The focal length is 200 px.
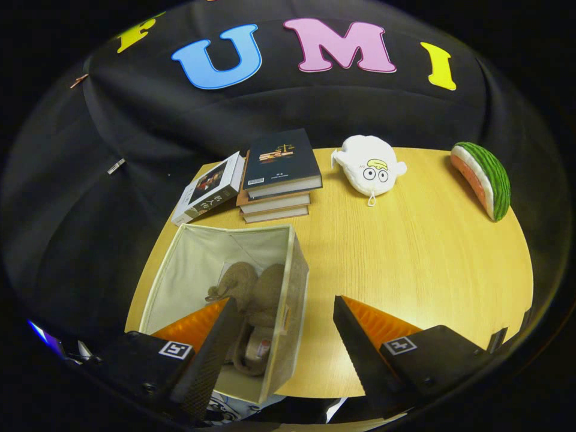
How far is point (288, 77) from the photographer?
1.623 feet

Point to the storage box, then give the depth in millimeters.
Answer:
(290,282), 212 millimeters

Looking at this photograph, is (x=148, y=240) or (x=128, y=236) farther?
(x=148, y=240)

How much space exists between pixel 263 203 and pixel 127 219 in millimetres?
725

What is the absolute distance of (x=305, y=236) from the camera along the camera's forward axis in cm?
42.8

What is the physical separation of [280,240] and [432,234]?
0.348 metres

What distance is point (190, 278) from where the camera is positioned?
297 millimetres

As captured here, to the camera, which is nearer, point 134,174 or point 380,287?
point 380,287

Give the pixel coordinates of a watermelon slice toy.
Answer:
[483,177]

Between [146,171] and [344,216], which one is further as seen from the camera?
[146,171]

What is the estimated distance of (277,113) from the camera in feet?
2.025

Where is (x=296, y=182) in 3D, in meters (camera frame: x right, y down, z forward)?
(0.016, -0.079, 0.394)

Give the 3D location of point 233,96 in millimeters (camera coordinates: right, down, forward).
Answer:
(-189, -484, 554)

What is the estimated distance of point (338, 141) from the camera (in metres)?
0.698

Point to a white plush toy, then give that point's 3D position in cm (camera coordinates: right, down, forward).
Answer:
(368, 165), at (18.4, -13.4, 41.5)

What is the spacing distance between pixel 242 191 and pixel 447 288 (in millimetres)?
514

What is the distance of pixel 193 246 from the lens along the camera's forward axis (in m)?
0.317

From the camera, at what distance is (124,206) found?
0.671m

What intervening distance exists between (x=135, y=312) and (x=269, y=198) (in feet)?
1.841

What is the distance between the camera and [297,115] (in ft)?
2.033
